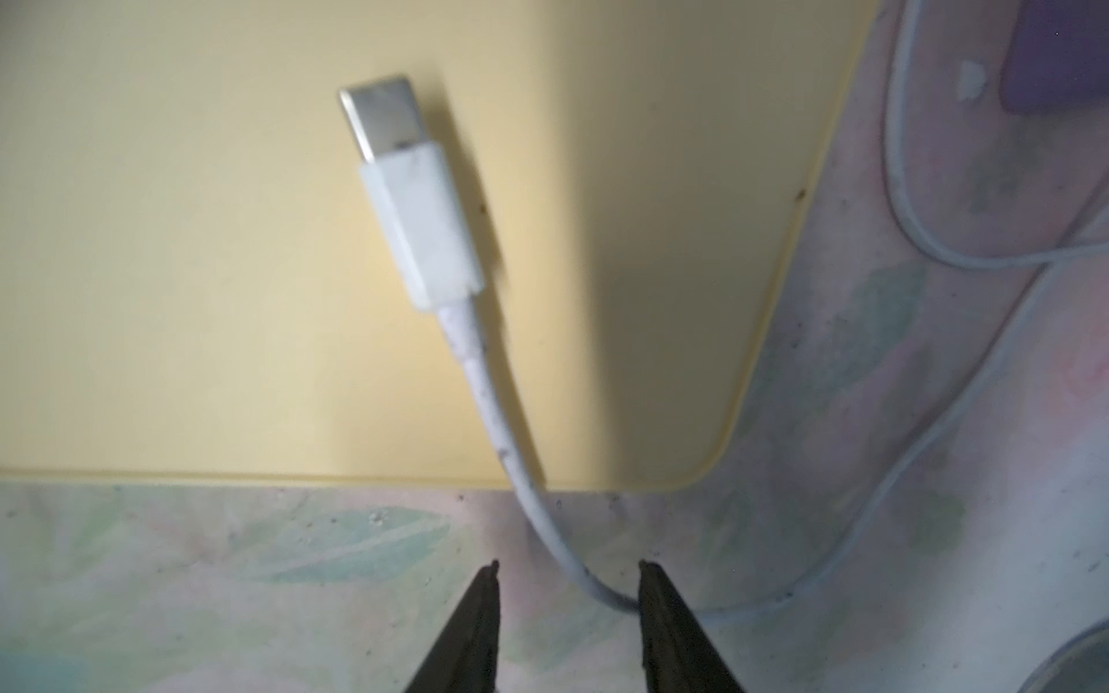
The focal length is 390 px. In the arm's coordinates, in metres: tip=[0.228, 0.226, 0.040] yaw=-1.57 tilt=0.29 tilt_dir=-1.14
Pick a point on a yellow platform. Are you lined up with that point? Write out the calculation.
Yellow platform: at (240, 270)
Spot straight below the gripper: (538, 502)
Offset right in the picture ≈ -0.053 m
Offset up in the picture ≈ 0.071 m
Picture right, in the arm's axes = (cos(yaw), sin(yaw)) = (cos(-1.57), sin(-1.57)) = (0.001, -1.000)
Picture up, in the arm's axes = (-sin(yaw), cos(yaw)) = (1.000, 0.001)
Move = offset right × picture right + offset up × picture up = -0.053 × (0.001, -1.000) + 0.071 × (1.000, 0.001) = (0.071, 0.053) m
Target = tip + move = (0.228, 0.226) + (0.071, 0.053) = (0.299, 0.279) m
Length of the move = √(0.071² + 0.053²) = 0.089 m
Lined up (within 0.02 m)? 0.089 ≥ 0.02, so no
